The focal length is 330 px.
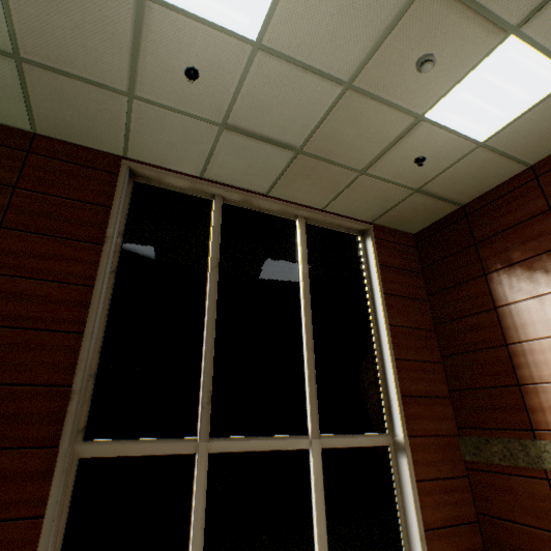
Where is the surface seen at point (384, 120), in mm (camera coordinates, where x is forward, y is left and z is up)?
(3765, -1228, 1765)

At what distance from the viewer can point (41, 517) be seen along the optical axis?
2674mm

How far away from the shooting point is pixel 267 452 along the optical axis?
3.85 metres

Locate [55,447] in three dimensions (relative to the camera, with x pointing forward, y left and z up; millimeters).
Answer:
(2858, 1932, -1502)

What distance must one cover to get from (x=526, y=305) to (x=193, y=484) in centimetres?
451

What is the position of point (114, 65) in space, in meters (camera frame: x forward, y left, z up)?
(3.02, 1.54, 2.01)

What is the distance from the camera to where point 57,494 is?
9.01 feet

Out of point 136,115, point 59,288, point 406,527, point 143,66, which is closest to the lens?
point 143,66

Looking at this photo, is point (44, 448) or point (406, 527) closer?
point (44, 448)

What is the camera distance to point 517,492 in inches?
167

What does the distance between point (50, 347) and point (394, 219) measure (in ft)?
17.0

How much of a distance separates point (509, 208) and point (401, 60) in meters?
2.86

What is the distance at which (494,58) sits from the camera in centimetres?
315

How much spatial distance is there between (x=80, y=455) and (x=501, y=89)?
5481 mm

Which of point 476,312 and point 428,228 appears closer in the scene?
point 476,312

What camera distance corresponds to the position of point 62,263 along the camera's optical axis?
3.38m

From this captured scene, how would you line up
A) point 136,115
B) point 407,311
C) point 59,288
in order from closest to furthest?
point 59,288 → point 136,115 → point 407,311

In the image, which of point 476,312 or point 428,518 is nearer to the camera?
point 428,518

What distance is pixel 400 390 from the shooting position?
4785 millimetres

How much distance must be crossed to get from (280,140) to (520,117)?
2703 millimetres

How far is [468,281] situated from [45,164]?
5.92 m

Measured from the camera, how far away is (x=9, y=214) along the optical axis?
10.9 ft

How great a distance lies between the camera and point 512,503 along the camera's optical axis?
4.27 m
